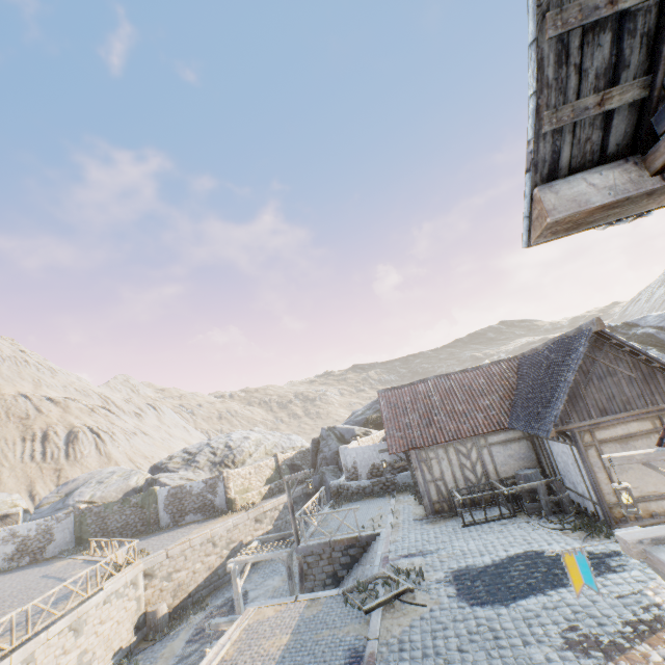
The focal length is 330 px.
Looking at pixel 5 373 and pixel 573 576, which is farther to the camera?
pixel 5 373

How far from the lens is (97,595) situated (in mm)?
15094

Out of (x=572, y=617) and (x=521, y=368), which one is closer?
(x=572, y=617)

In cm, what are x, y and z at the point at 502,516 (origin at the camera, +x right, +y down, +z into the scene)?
(641, 696, 1255)

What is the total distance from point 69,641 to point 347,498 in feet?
46.7

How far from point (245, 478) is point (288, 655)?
22.7m

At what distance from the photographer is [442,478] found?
14875 millimetres

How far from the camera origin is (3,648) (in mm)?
11336

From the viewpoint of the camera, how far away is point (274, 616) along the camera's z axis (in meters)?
9.77

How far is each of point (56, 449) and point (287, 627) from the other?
5917cm

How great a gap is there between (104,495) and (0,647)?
69.3ft

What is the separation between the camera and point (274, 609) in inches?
401

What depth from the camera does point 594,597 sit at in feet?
24.0

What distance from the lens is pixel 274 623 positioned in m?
9.39

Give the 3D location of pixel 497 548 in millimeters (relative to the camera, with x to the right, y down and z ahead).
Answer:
(5232, 6849, 10562)

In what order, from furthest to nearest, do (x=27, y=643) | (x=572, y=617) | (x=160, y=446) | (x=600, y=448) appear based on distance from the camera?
1. (x=160, y=446)
2. (x=27, y=643)
3. (x=600, y=448)
4. (x=572, y=617)

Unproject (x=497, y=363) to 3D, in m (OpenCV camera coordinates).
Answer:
(8.90, 1.66, 17.97)

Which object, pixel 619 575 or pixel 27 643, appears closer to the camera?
pixel 619 575

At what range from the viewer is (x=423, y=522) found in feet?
46.6

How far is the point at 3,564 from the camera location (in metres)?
25.6

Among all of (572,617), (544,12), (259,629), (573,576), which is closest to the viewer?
(544,12)

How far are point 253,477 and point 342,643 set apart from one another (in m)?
23.7

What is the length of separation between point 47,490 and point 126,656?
39956 millimetres
